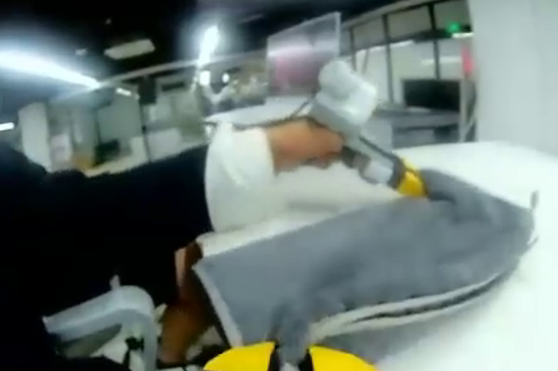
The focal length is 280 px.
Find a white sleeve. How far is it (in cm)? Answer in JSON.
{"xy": [242, 199], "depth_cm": 35.3}
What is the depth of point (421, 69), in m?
3.242
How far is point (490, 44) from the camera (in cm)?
186.4
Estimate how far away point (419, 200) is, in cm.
31.7
